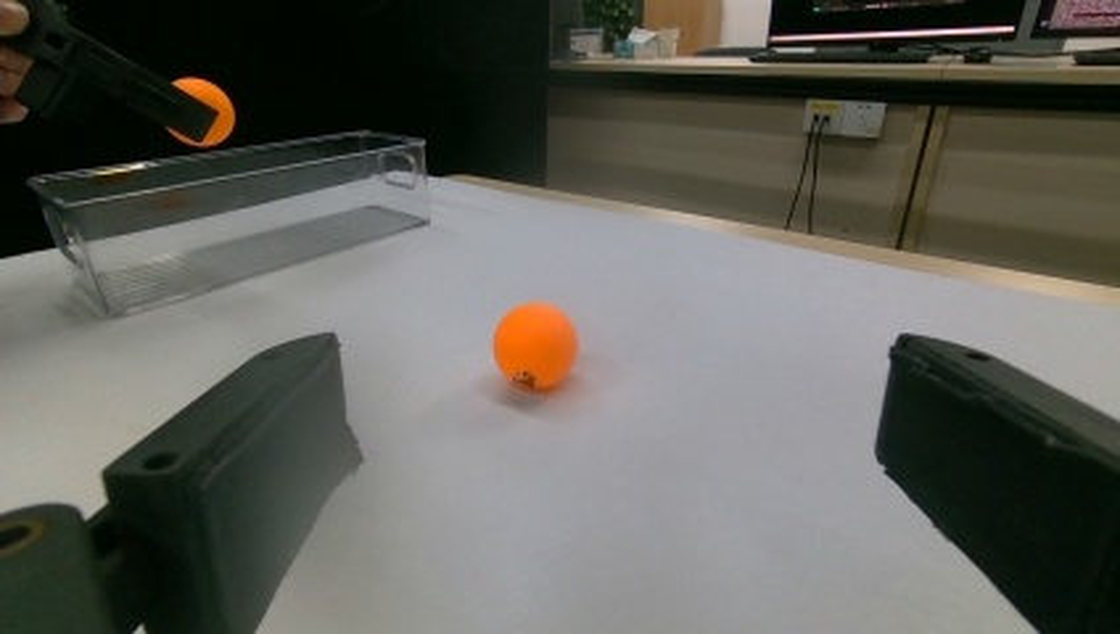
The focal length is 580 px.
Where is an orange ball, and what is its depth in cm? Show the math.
Location: (534, 334)
Edges: (536, 302), (536, 389)
Size in pixels = 389 − 302 = 87 px
Real size ≈ 3.9 cm
Distance from the camera = focal length × real size ÷ size in pixels = 580 × 3.9 ÷ 87 = 26.0 cm
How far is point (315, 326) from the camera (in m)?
0.337
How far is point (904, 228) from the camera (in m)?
1.403
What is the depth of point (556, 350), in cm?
25.3
